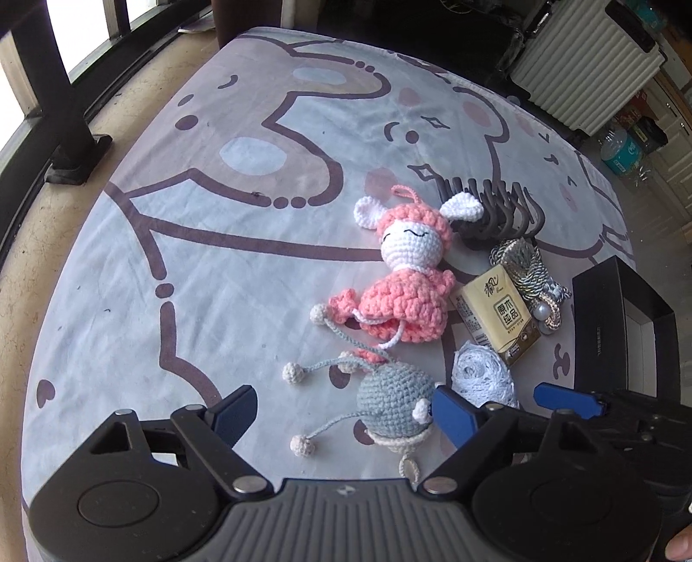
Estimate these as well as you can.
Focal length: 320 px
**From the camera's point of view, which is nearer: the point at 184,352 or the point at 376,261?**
the point at 184,352

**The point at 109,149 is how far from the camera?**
about 29.1 cm

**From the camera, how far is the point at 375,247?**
about 25.2 cm

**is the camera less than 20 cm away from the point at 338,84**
no

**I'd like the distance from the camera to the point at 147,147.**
about 24.5 cm

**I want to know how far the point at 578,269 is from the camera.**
about 31.4 cm

